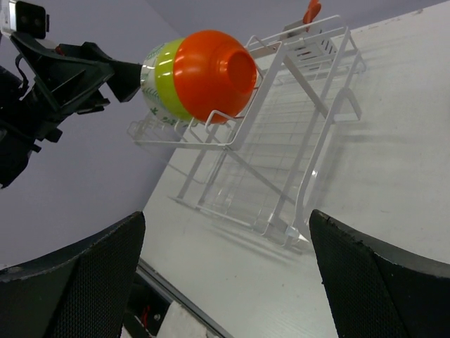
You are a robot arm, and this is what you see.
<question>Please report the distance between the lens and the rack at 277,155.</question>
<answer>606 millimetres</answer>
<question>If you stretched a string from the orange bowl at 214,70 straight to the rack at 277,155, how long would it be?</question>
<answer>338 millimetres</answer>
<question>For my lab report, what is the width of the orange bowl at 214,70?</question>
<answer>94 millimetres</answer>
<question>How far is the orange bowl at 214,70 from me, looking through this camera?</question>
<answer>297 millimetres</answer>
